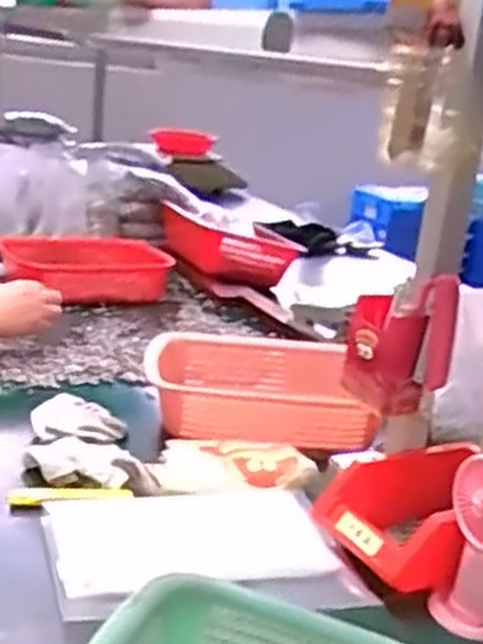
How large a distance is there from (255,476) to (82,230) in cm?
110.8

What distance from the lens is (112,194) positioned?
187.7 cm

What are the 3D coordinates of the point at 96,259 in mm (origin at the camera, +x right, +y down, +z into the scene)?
(-257, -110, 1564)

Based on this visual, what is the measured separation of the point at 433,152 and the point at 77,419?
19.18 inches

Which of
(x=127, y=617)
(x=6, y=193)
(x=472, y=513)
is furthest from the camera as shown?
(x=6, y=193)

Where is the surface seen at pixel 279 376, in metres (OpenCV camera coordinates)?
(0.052, 0.075, 1.183)

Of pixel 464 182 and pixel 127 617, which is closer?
pixel 127 617

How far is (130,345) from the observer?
1.33 meters

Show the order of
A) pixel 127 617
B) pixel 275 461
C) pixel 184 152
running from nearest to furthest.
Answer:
pixel 127 617, pixel 275 461, pixel 184 152

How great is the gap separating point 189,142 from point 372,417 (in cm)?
198.6

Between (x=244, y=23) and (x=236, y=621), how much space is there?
0.93m

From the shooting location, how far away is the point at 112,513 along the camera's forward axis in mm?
814

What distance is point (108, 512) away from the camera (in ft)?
2.67

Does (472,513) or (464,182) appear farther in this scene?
(464,182)

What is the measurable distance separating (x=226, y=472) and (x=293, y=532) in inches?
3.93

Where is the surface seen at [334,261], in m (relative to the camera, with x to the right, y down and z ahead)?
(0.243, -0.156, 2.284)

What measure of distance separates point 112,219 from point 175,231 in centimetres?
13.9

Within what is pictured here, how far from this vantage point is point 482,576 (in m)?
0.70

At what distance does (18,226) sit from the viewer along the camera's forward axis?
193.8cm

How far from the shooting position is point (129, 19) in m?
1.60

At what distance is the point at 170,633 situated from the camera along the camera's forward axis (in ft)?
1.64

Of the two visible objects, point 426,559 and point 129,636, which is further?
point 426,559

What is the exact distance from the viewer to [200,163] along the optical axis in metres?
2.87
